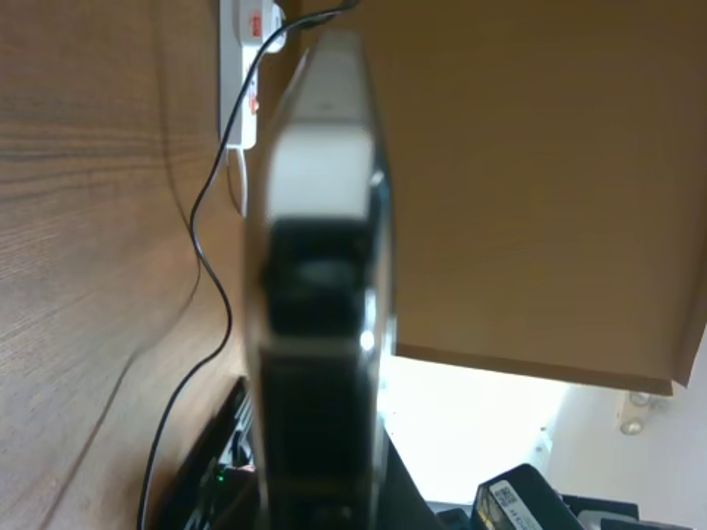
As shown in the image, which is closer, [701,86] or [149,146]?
[149,146]

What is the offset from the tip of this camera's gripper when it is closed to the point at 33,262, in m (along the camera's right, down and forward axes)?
(-0.170, -0.035, 0.157)

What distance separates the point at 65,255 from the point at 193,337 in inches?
8.65

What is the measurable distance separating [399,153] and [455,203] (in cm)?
13.6

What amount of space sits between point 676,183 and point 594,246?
166mm

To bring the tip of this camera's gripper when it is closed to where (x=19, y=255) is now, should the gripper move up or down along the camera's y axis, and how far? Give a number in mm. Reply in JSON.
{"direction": "up", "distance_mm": 39}

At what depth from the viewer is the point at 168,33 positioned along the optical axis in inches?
14.87

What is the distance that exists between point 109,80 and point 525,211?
0.73m

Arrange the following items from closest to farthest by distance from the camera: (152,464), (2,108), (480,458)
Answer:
(2,108) → (152,464) → (480,458)

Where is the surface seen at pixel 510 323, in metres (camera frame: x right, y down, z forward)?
(0.304, 0.113, 0.935)

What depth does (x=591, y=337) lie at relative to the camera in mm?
931

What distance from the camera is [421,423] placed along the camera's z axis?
260.1cm

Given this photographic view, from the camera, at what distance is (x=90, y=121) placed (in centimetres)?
29.0

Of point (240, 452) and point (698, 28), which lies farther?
point (698, 28)

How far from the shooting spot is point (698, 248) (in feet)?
2.80

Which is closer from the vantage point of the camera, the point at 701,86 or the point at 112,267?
the point at 112,267

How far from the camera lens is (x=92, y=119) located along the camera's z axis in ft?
0.95

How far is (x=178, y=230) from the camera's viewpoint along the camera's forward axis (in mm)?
425

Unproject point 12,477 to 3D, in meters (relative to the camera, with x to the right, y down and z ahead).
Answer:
(-0.183, 0.114, 0.250)

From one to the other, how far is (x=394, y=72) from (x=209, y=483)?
0.69 m

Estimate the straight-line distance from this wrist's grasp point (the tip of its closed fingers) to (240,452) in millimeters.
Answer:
516

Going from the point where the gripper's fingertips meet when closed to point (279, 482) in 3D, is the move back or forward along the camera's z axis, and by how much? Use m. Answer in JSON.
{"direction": "back", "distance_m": 0.038}

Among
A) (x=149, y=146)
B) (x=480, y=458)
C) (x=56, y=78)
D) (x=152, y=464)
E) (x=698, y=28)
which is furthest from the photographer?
(x=480, y=458)

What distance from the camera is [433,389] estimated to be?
8.312 feet

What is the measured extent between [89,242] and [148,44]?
0.16 meters

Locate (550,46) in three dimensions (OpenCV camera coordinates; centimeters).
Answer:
(32.4, -36.1, 79.1)

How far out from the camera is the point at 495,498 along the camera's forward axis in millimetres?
183
